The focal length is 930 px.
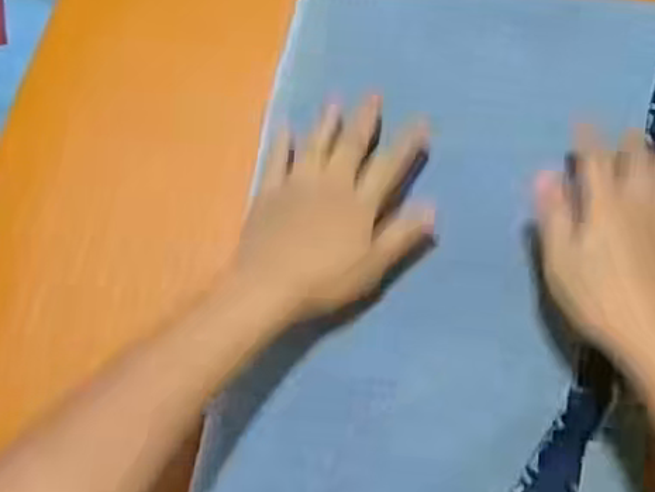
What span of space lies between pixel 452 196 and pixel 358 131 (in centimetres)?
7.3

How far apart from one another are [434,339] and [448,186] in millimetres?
94

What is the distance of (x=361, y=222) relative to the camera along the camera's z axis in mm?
519

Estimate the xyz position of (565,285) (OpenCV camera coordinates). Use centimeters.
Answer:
(12.2, 2.0, 47.5)

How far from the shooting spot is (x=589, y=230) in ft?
1.588

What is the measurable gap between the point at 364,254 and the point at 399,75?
162mm

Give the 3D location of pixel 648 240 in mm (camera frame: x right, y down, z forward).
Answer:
(169, -3, 486)

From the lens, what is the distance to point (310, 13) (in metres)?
0.638

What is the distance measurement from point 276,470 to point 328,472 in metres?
0.031

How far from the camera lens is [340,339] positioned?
1.809 ft

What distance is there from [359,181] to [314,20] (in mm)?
157

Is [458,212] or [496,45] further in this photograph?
[496,45]

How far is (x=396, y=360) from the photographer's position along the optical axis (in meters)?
0.555

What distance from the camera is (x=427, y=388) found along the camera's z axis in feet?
1.822

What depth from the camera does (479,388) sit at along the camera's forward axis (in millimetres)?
554

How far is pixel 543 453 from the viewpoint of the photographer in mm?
556

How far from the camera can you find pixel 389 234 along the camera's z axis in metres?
0.523

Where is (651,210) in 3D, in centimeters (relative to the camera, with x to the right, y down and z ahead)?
(17.6, -1.9, 50.0)

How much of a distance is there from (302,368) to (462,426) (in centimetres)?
10.2
